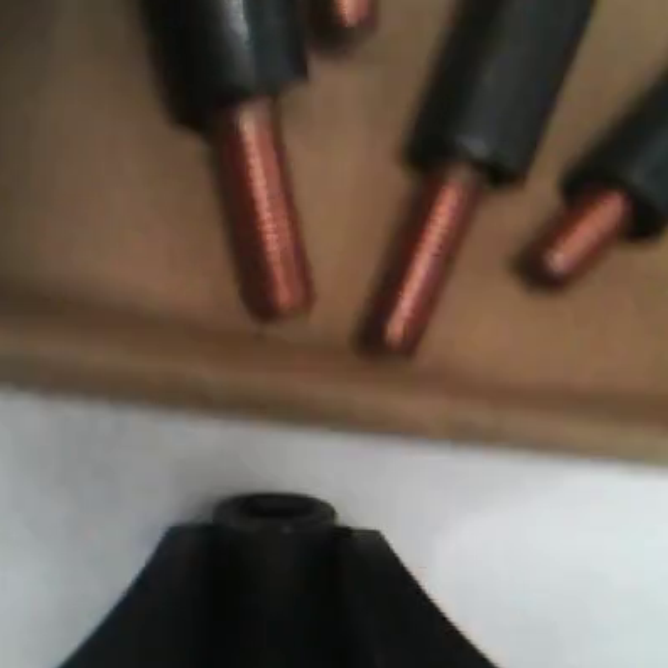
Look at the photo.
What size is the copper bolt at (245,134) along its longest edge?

0.028 m

